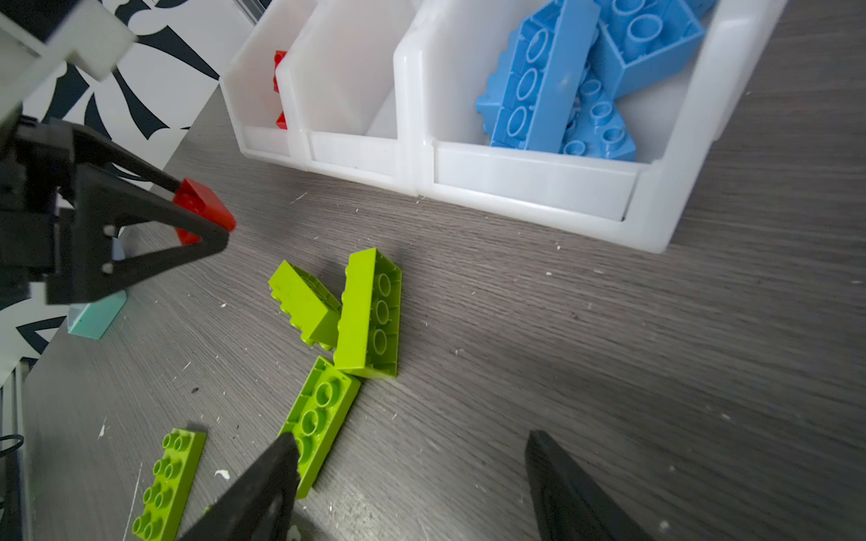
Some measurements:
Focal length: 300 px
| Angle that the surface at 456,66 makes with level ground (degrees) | 89 |
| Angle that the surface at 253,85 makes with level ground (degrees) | 89 |
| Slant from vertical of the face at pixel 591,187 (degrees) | 46 |
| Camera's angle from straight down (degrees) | 35 |
